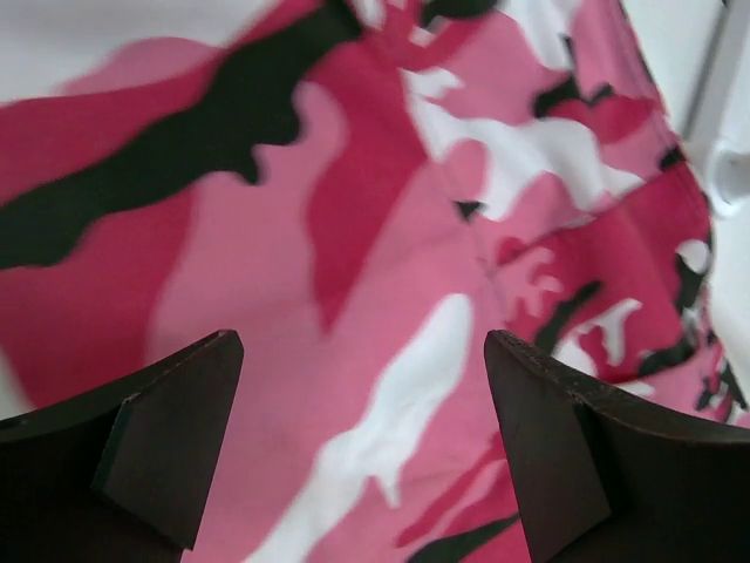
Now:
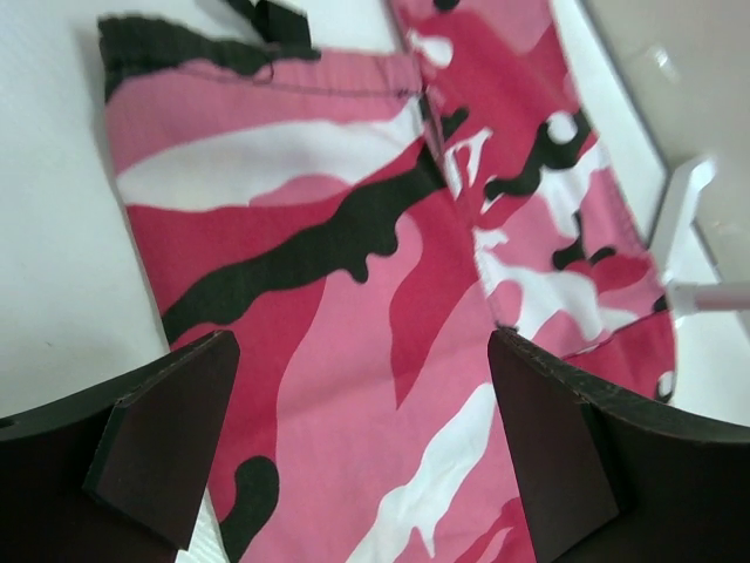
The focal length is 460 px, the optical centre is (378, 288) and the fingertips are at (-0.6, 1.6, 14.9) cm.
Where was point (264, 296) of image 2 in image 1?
[106, 220]
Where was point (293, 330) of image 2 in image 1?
[156, 259]
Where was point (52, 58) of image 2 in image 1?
out of view
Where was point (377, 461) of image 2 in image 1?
[307, 406]
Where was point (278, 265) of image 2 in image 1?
[121, 176]
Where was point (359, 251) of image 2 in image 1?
[242, 142]
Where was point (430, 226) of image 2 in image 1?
[349, 94]
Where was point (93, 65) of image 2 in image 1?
out of view
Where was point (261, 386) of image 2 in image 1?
[120, 335]
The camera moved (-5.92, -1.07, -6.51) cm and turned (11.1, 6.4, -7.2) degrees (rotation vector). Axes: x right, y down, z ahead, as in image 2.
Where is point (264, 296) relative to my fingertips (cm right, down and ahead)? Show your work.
In image 1: (106, 220)
Lens distortion: small
With the camera's turn undone = (106, 220) rotated by (-11.1, -6.4, 7.2) degrees = (43, 269)
Disparity in x = 43 − 264 = -221 px
Pixels from centre = 43 − 378 = -335 px
Depth = (focal length × move right − pixels from centre × move ahead) / disparity = (460 × (-5.92) − (-335) × (-6.51)) / (-221) = (-2723.2 − 2180.85) / (-221) = -4904.05 / (-221) = 22.2 cm
Right of the camera = (x − centre x) × depth / focal length = (264 − 378) × 22.2 / 460 = -5.5 cm
Down from the camera = (y − centre y) × depth / focal length = (296 − 288) × 22.2 / 460 = 0.4 cm
Offset = (right, down, depth) − fingertips = (-5.5, 0.4, 22.2) − (-0.6, 1.6, 14.9) = (-4.9, -1.2, 7.3) cm
Would closing now pinch that exact spot? no
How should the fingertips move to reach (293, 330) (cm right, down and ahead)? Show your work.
In image 1: (156, 259)
Lens distortion: small
With the camera's turn undone = (156, 259) rotated by (-11.1, -6.4, 7.2) degrees = (89, 316)
Disparity in x = 89 − 293 = -204 px
Pixels from centre = 89 − 378 = -289 px
Depth = (focal length × move right − pixels from centre × move ahead) / disparity = (460 × (-5.92) − (-289) × (-6.51)) / (-204) = (-2723.2 − 1881.39) / (-204) = -4604.59 / (-204) = 22.6 cm
Right of the camera = (x − centre x) × depth / focal length = (293 − 378) × 22.6 / 460 = -4.2 cm
Down from the camera = (y − centre y) × depth / focal length = (330 − 288) × 22.6 / 460 = 2.1 cm
Offset = (right, down, depth) − fingertips = (-4.2, 2.1, 22.6) − (-0.6, 1.6, 14.9) = (-3.6, 0.5, 7.7) cm
Would closing now pinch that exact spot? no
